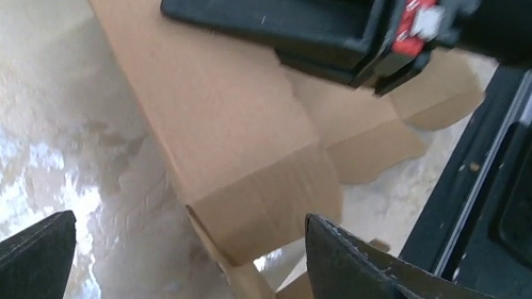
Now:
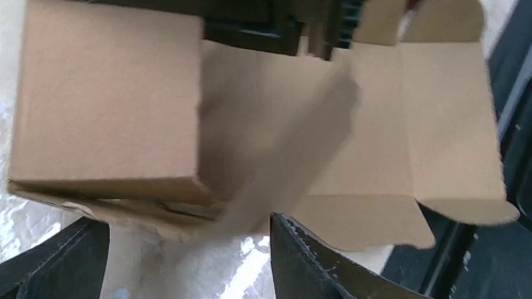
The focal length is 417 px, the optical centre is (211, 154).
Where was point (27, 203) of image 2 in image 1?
[98, 206]
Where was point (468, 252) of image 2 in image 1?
[457, 269]
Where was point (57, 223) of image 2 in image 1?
[122, 224]
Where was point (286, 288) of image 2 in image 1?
on the gripper
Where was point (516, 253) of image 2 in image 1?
[496, 273]
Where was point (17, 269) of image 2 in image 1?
on the gripper
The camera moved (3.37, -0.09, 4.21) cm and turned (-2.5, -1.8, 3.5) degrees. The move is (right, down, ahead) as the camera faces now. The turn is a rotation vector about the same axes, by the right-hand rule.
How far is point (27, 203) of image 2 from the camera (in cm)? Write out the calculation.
Same point in image 1: (98, 206)
Lens distortion: small
With the camera's turn undone = (98, 206) rotated by (2.5, 1.8, -3.5) degrees = (115, 194)
Shift in x = 115 - 27 = 88 px
Pixels from centre = 115 - 211 = -96 px
Depth = (focal length · move right - pixels from centre · move ahead) / shift = (417 · 3.37 - (-96) · 4.21) / 88 = (1405.29 - (-404.16)) / 88 = 1809.45 / 88 = 20.6 cm
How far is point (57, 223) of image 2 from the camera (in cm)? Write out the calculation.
Same point in image 1: (122, 224)
Lens distortion: small
With the camera's turn undone = (122, 224) rotated by (2.5, 1.8, -3.5) degrees = (140, 210)
Shift in x = 140 - 57 = 83 px
Pixels from centre = 140 - 211 = -71 px
Depth = (focal length · move right - pixels from centre · move ahead) / shift = (417 · 3.37 - (-71) · 4.21) / 83 = (1405.29 - (-298.91)) / 83 = 1704.2 / 83 = 20.5 cm
